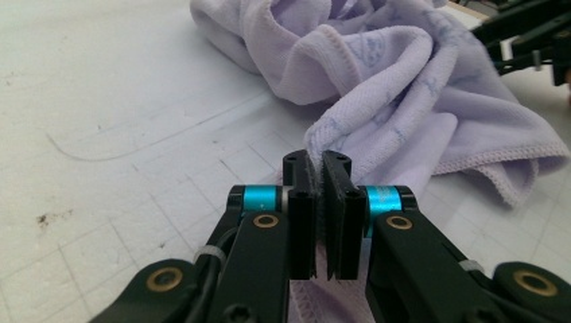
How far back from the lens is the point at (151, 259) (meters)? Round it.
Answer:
0.12 m
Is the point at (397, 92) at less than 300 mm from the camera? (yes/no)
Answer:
Yes
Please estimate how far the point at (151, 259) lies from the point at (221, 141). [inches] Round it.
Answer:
3 in
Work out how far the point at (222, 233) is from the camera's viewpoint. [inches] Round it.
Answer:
3 in
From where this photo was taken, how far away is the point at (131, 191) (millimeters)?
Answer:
139 mm
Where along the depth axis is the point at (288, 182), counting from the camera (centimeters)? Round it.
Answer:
10 cm
